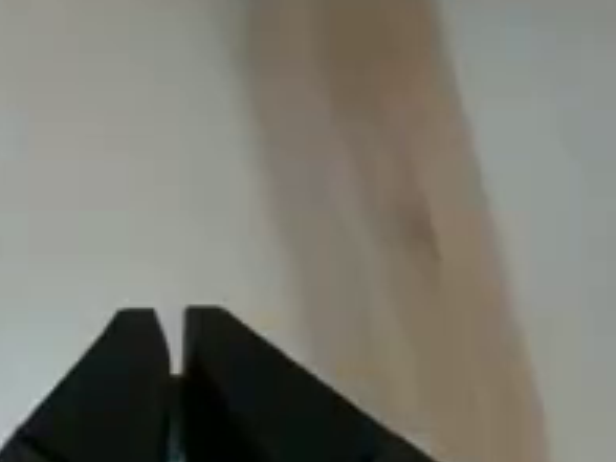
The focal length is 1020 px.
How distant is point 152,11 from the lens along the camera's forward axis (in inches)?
8.06

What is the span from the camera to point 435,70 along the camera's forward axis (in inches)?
7.90

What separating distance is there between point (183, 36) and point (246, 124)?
2.2 cm

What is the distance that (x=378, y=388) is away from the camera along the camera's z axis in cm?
19.8

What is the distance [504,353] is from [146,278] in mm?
68

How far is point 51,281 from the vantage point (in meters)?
0.203

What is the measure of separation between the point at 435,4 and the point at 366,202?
0.131 ft

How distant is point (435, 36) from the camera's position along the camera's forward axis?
20.1 cm

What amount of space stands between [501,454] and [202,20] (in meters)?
0.099

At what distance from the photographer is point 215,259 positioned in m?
0.201

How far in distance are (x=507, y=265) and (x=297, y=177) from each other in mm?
41

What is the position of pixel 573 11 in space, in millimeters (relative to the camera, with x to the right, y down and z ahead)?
(47, -41, 200)

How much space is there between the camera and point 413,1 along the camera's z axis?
202 millimetres

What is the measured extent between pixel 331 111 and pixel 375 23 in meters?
0.019

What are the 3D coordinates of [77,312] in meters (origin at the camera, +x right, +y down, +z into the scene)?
(-0.047, 0.017, 0.202)

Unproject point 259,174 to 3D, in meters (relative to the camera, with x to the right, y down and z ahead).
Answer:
(-0.010, -0.011, 0.202)

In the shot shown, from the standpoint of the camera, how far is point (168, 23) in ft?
0.671

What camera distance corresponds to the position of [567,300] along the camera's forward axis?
0.647ft
